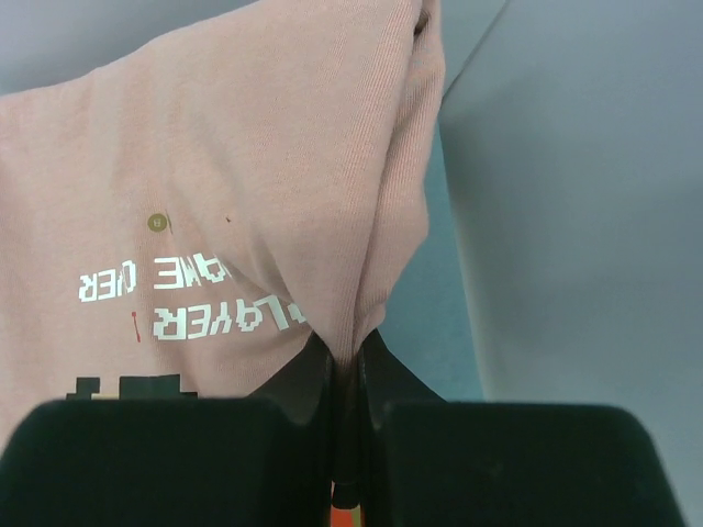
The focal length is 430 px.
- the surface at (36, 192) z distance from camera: 21cm.
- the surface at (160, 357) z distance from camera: 17cm.
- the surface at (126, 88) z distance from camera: 20cm.
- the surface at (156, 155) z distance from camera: 19cm.
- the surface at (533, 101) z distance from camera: 22cm.
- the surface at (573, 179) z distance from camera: 20cm.
